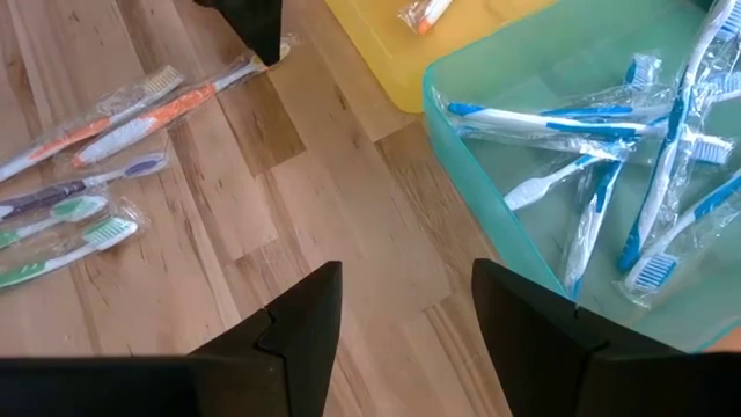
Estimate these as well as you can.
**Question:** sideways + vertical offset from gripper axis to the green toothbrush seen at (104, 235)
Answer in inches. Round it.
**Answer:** 8 in left / 2 in down

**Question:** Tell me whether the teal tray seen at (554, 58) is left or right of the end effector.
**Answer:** Right

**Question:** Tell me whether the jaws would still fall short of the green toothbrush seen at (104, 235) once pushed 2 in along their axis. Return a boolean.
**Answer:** True

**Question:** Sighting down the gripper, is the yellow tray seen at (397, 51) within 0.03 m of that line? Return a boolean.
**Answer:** False

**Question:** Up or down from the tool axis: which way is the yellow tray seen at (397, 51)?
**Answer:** Up

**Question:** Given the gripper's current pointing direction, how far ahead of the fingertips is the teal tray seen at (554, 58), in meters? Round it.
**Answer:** 0.20 m

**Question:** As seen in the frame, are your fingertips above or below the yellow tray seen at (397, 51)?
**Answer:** Below

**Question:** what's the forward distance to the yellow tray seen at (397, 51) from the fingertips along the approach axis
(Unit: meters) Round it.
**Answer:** 0.22 m

